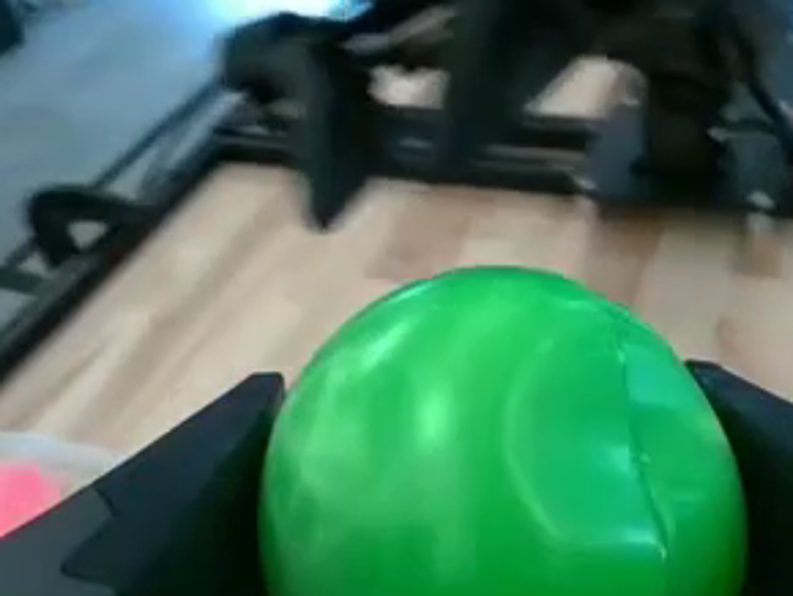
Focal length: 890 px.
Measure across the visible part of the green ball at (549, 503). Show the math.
Real span ≈ 4.3 cm
Opposite edges: (263, 503), (742, 503)
Span in pixels = 742 − 263 = 479 px
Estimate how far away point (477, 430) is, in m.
0.07
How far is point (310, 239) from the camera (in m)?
0.62
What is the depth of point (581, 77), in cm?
71.7
